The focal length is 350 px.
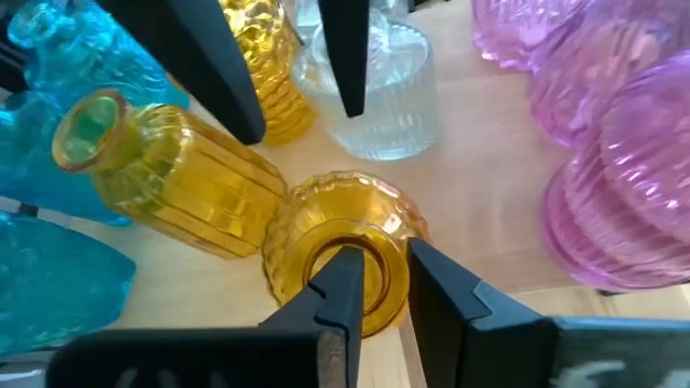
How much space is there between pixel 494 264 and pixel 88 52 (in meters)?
0.264

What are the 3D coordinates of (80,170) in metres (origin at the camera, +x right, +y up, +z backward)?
(-0.105, 0.009, -0.135)

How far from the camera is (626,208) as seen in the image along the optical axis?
10.2cm

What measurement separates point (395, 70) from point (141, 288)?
0.221 metres

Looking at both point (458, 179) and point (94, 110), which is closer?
point (94, 110)

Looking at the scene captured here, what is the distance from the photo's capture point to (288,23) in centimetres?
18.5

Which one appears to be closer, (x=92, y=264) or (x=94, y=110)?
(x=94, y=110)

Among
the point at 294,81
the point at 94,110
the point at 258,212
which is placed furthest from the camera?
the point at 258,212

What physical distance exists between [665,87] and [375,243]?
0.089 m

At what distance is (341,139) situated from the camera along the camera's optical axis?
21.1 cm

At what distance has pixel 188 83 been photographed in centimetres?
7.3

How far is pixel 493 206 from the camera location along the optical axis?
0.626 feet

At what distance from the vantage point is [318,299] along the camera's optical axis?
2.64 inches

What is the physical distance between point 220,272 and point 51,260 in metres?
0.087

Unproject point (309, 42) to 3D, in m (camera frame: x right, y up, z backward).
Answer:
(-0.019, 0.071, -0.162)

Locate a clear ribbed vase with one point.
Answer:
(377,86)

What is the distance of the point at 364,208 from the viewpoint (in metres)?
0.105

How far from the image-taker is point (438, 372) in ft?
0.249
